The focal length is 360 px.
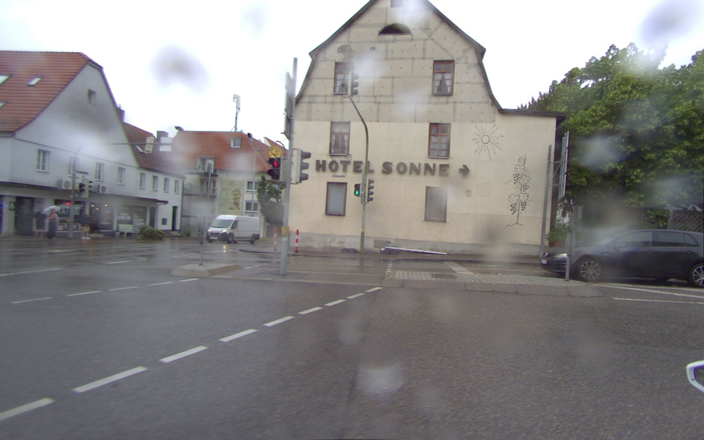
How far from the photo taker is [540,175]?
16957mm

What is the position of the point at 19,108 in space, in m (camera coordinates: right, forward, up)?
(-20.16, 21.75, 6.62)

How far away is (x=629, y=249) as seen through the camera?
373 inches

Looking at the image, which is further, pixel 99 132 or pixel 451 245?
pixel 99 132

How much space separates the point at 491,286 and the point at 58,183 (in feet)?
89.4

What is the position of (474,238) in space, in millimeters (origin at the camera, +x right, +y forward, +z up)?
(5780, 17419, -739)

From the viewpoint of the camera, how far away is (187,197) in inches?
2031

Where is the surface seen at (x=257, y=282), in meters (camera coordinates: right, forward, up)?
(-2.03, 7.57, -1.20)

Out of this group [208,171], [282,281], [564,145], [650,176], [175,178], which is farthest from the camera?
[208,171]

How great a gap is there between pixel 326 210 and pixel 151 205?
22.7 m

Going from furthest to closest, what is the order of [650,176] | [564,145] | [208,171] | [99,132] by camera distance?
[208,171] > [99,132] > [564,145] > [650,176]

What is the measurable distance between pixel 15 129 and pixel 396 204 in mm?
21840

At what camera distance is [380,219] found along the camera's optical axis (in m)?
18.2

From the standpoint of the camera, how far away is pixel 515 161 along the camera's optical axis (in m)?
17.2

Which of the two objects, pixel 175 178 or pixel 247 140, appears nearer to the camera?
pixel 175 178

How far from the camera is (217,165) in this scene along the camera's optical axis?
49925mm

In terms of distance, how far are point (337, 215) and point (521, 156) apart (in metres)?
9.31

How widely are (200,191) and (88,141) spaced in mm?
22426

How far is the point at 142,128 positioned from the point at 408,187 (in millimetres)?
31685

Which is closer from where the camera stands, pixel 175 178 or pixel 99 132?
pixel 99 132

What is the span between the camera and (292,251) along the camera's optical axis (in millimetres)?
16833

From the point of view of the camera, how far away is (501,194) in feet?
56.6

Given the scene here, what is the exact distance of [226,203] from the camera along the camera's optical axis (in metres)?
50.4
